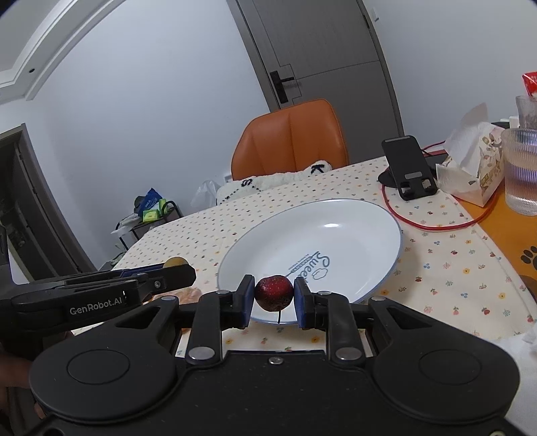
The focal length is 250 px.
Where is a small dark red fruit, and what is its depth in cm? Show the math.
Position in the image: (273, 292)
Endpoints: (270, 276), (278, 311)
Span in pixels = sqrt((278 - 270)^2 + (311 - 276)^2) = 36 px
Real span: about 1.9 cm
Depth = focal length * real span / span in pixels = 250 * 1.9 / 36 = 13.2 cm
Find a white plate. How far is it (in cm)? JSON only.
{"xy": [342, 244], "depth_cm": 29.7}
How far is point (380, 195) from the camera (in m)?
0.382
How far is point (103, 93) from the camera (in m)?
1.553
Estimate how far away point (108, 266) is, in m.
2.386
